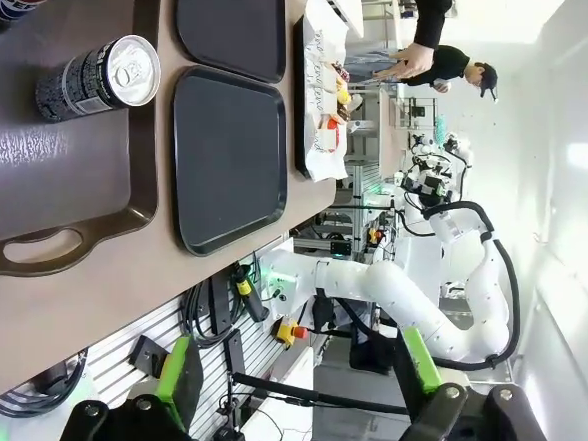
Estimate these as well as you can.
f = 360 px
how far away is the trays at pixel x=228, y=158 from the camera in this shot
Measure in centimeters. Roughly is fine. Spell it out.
Fifty-six centimetres
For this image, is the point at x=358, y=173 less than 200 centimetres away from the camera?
No
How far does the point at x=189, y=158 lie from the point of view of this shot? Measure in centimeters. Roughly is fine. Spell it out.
Forty-seven centimetres
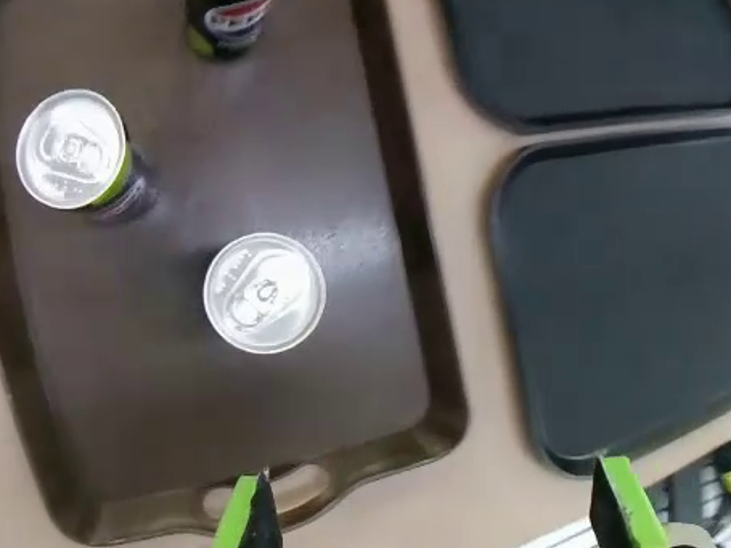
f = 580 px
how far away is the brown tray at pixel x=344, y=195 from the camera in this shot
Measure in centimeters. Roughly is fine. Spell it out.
Thirty-eight centimetres
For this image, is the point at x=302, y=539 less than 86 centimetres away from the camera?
Yes
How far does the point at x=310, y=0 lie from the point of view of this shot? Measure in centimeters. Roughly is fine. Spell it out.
Thirty-seven centimetres
